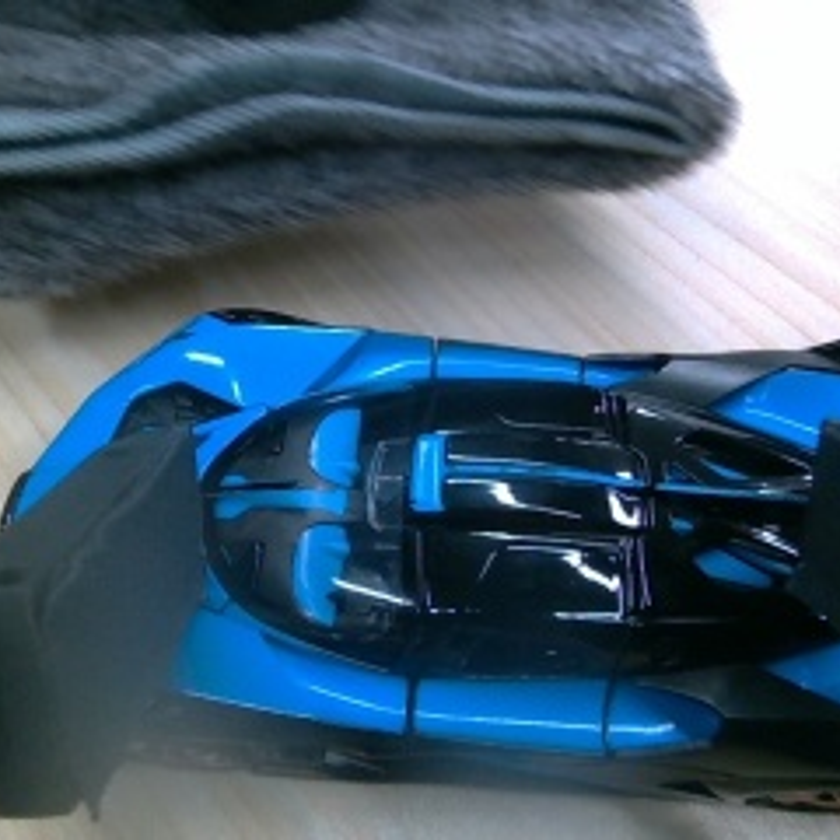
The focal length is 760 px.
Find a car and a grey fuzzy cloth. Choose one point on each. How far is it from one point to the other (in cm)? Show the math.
Car: at (491, 561), depth ≈ 9.6 cm
Grey fuzzy cloth: at (106, 138), depth ≈ 12.8 cm
Gap across the image ≈ 9.0 cm
Depth gap = 12.8 - 9.6 = 3.2 cm
Total distance = √(gap across the image² + depth gap²) = √(9.0² + 3.2²) = 9.6 cm
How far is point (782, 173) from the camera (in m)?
0.19
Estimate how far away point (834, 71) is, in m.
0.22
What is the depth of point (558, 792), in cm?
10.9
